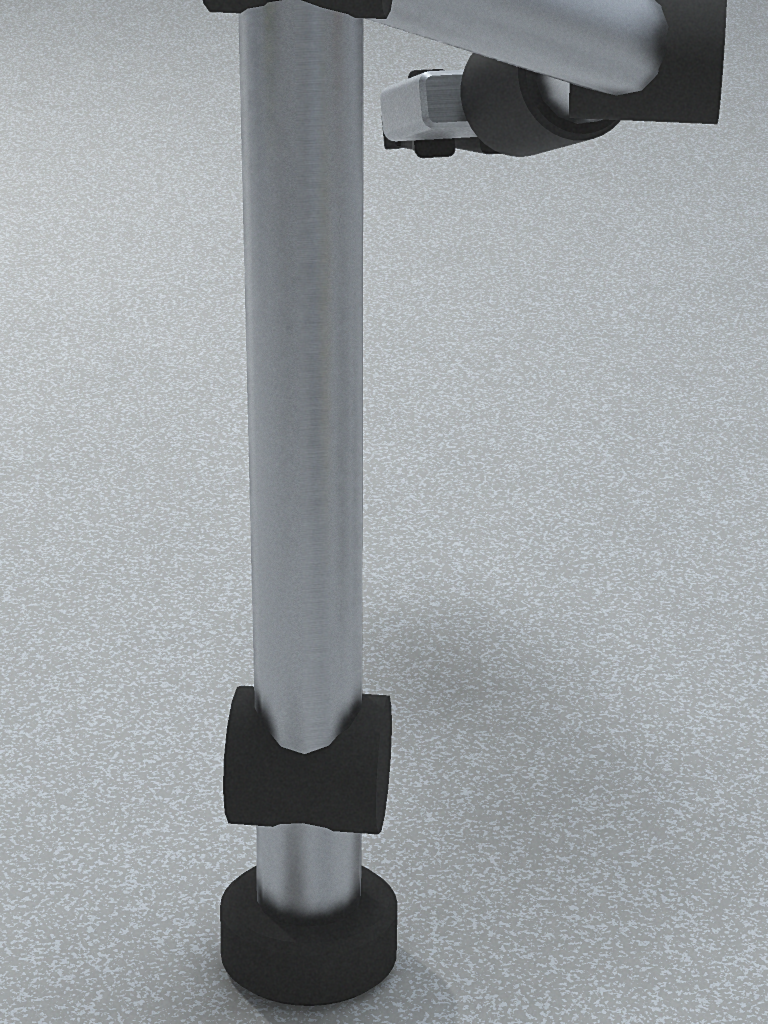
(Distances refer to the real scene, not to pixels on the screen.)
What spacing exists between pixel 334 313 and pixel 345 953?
313 mm

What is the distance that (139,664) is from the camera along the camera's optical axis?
144.2cm

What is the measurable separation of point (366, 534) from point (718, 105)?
1.869 feet

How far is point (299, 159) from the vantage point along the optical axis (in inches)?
37.54

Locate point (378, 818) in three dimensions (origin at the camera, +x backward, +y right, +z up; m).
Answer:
(-1.103, -0.003, -0.141)

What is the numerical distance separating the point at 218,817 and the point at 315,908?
170 mm

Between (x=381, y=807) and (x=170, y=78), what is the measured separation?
71.30 inches

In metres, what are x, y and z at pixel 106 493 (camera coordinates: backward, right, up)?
(-1.678, -0.194, 0.013)

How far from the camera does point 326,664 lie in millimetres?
1066

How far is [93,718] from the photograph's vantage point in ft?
4.53

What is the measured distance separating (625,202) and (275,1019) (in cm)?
137.8

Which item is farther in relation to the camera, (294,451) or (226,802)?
(226,802)

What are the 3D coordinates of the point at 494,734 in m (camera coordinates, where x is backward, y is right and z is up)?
(-1.370, 0.063, -0.127)

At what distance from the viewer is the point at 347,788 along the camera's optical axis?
3.562 ft

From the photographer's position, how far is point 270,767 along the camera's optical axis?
1.09 meters

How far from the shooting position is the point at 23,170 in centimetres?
242.6

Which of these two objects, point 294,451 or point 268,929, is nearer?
point 294,451

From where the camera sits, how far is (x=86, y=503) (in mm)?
1661

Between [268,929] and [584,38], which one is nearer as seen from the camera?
[584,38]

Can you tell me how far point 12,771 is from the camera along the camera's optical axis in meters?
1.32

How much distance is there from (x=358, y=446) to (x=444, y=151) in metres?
0.34
